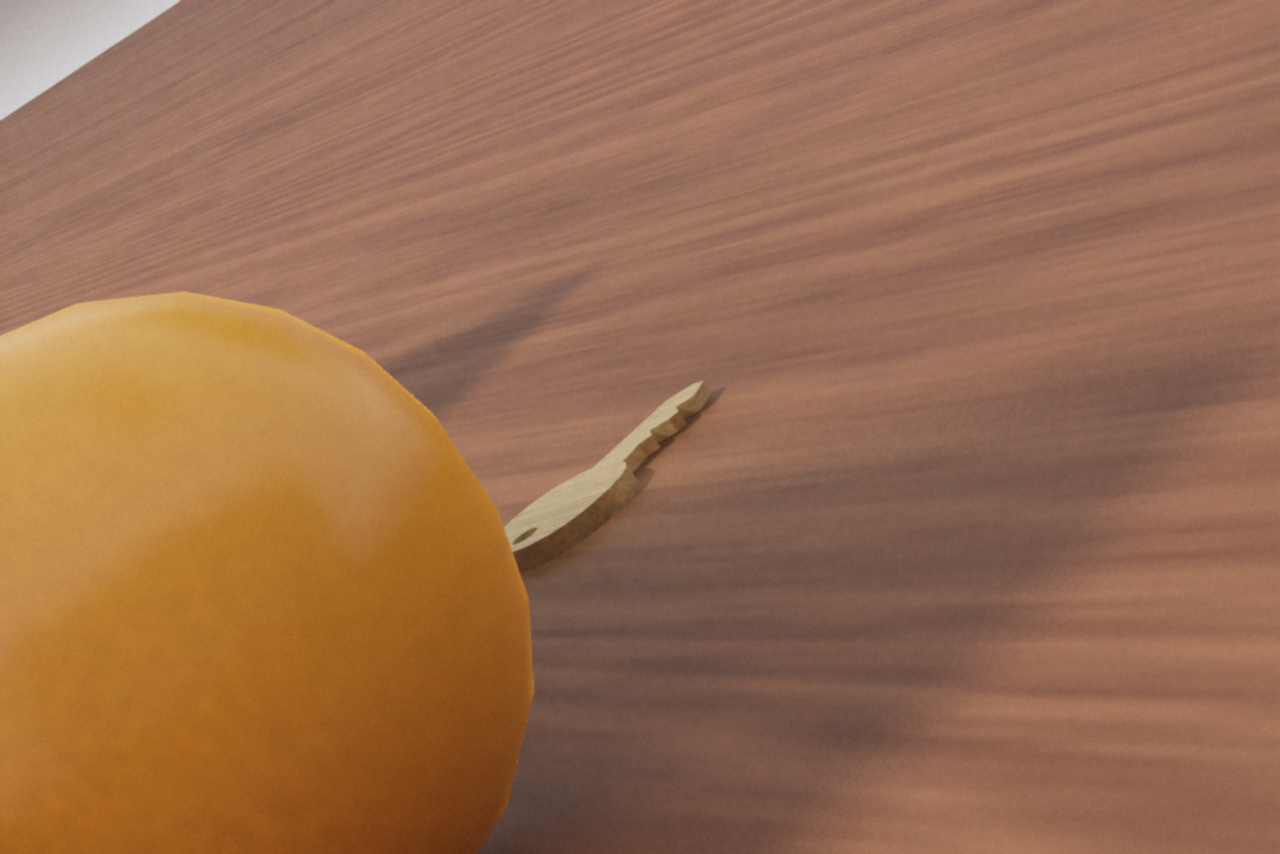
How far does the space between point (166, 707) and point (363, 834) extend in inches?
0.89

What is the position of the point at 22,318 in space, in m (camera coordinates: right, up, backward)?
(-0.248, 0.044, -1.263)

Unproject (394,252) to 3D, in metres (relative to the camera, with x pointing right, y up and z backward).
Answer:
(-0.061, 0.043, -0.777)

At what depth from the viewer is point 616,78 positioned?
82.9cm

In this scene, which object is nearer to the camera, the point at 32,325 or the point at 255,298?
the point at 32,325

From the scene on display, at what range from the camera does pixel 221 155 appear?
143.0cm

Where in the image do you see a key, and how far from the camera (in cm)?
[596,487], 41.8 cm

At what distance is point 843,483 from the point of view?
1.192ft

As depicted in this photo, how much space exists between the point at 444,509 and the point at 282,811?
3.4 centimetres

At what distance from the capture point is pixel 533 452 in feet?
1.562

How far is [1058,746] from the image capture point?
25.8 cm

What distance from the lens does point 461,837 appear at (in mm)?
293

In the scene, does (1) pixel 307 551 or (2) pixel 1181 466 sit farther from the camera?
(2) pixel 1181 466

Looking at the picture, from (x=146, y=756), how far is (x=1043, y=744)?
0.251 feet

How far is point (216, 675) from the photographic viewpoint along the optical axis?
0.271 m

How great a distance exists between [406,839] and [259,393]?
0.139ft

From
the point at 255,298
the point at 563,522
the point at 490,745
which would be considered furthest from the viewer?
the point at 255,298

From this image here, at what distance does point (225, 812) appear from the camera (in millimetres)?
272
